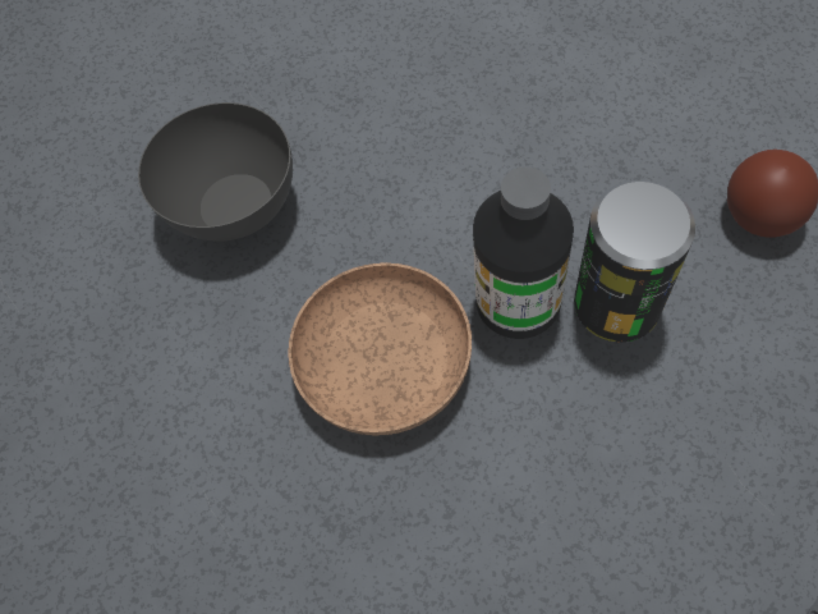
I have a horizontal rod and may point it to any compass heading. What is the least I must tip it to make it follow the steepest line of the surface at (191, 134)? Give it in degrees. 73°.
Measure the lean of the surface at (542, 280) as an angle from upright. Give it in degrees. 0°.
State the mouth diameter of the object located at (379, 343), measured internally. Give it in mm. 126 millimetres.
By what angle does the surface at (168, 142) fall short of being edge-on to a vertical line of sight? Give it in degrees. 11°.
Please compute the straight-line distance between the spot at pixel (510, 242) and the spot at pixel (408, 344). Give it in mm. 139 millimetres.
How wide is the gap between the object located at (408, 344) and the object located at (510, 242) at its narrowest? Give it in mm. 14 millimetres.
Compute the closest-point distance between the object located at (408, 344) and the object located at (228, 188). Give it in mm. 69 millimetres.
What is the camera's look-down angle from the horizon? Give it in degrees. 63°.
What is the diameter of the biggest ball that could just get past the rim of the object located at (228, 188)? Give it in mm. 113 millimetres.
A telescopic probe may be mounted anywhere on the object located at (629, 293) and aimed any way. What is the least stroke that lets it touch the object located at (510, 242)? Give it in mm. 9 millimetres.
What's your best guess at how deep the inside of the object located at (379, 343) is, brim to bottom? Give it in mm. 29 millimetres.
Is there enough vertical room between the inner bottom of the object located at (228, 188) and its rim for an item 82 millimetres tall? No.
